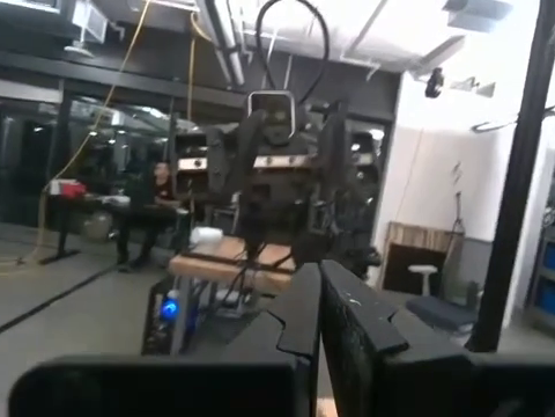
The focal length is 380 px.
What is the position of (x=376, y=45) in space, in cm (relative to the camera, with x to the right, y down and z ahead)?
(116.2, -190.7, 436.2)

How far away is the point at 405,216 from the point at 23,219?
16.128 ft

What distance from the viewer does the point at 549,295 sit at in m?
4.293

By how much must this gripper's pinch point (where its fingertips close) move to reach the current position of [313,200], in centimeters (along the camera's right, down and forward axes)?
(2.0, -2.7, 23.4)

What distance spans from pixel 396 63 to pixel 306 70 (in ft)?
3.685

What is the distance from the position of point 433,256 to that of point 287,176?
4517mm

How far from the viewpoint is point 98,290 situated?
12.323ft

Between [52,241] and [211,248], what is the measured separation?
367.7 cm

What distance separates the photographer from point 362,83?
484.4 centimetres

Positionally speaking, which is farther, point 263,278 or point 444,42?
point 444,42

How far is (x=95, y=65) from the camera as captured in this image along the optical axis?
192.42 inches

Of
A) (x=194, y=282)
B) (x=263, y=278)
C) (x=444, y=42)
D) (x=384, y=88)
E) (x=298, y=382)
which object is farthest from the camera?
(x=384, y=88)

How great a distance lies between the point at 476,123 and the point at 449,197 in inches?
36.16

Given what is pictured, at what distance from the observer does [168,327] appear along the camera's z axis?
2.470 meters

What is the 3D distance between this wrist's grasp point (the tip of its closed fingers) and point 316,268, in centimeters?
1.0

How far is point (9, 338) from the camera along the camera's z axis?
2628 millimetres

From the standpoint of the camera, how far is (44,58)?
4.865 metres

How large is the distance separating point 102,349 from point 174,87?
11.079 ft

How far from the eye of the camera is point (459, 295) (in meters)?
3.188

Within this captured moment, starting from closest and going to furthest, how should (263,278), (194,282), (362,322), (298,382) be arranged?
(298,382) → (362,322) → (263,278) → (194,282)

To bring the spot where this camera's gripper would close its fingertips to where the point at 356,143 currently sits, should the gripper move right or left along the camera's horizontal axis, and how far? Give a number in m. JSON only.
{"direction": "right", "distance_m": 0.062}

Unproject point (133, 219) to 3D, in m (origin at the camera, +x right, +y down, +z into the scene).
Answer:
(-1.718, 0.131, 4.516)

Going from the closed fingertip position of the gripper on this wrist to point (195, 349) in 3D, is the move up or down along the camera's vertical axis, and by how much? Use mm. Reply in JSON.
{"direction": "down", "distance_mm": 922}

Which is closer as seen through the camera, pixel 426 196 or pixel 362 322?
pixel 362 322

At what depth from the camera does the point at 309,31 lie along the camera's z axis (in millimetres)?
4494

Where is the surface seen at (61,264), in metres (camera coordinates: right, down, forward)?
(-2.458, 0.640, 4.308)

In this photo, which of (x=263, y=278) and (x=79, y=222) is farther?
(x=79, y=222)
